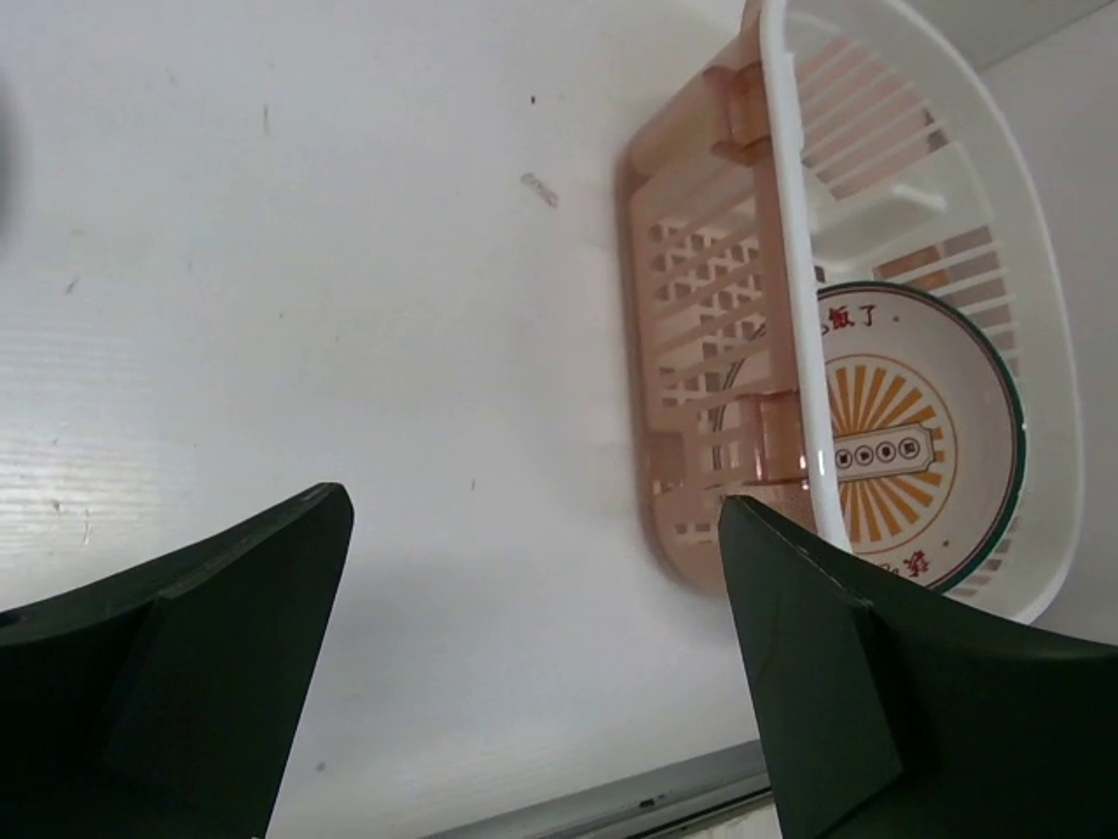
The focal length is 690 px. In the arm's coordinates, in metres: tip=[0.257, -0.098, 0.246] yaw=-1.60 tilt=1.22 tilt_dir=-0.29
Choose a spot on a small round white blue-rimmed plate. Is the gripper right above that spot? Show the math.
Small round white blue-rimmed plate: at (926, 406)
Spot straight below the gripper: (276, 554)
Gap right in the picture: about 0.306 m
Gap up in the picture: about 0.090 m
Picture right, in the arm's axes = (cos(yaw), sin(yaw)) = (cos(-1.60), sin(-1.60)) = (-0.029, -1.000)
Picture up, in the arm's axes = (-sin(yaw), cos(yaw)) = (1.000, -0.029)
Move = gap right * picture right + gap up * picture up = 0.306 * (-0.029, -1.000) + 0.090 * (1.000, -0.029) = (0.081, -0.309) m
Goal = tip + move = (0.257, -0.098) + (0.081, -0.309) = (0.338, -0.407) m
Distance to move = sqrt(0.081^2 + (-0.309)^2) = 0.319 m
Lined up (within 0.02 m)? 0.319 >= 0.02, so no
